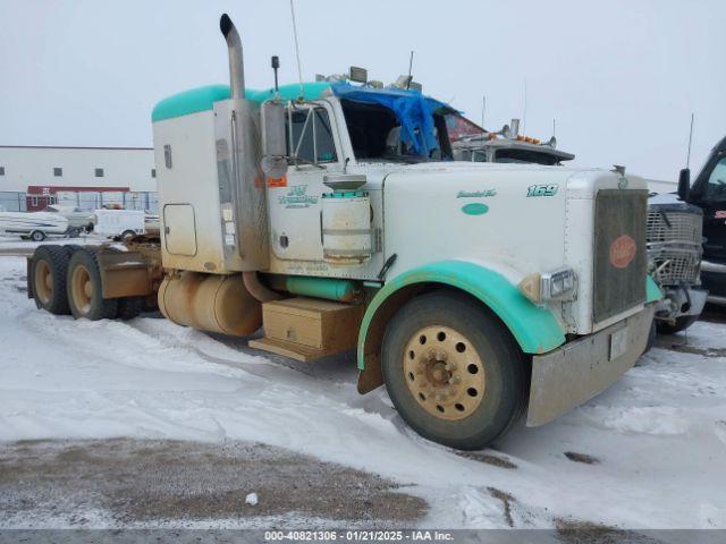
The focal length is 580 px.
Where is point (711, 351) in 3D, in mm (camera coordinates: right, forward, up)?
(3902, 6500, -895)

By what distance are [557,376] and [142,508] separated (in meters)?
2.48

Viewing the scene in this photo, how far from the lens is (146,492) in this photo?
127 inches

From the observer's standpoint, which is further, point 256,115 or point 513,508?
point 256,115

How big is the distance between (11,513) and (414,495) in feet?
6.88

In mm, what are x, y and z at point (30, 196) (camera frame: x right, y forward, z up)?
(-24623, 42969, 5579)

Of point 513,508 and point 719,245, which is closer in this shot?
point 513,508

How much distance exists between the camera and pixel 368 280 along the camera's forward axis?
498cm

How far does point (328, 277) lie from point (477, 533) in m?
2.86

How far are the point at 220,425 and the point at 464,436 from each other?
1.73 metres

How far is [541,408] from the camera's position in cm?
351

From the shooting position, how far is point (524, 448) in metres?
4.08

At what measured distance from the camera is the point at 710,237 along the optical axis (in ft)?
26.7

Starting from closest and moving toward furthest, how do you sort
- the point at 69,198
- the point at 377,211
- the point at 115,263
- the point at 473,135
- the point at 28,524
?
the point at 28,524
the point at 377,211
the point at 115,263
the point at 473,135
the point at 69,198

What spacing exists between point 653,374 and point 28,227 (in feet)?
93.9

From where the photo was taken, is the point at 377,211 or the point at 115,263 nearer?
the point at 377,211

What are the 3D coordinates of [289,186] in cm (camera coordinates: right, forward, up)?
(-68, 538, 79)

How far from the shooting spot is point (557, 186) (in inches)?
147

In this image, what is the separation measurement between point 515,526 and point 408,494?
61 cm

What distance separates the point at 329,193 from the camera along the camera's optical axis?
486cm

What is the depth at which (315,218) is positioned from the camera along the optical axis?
5.17 meters

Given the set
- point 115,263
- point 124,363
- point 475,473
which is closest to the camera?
point 475,473

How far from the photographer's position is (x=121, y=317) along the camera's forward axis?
7969 mm
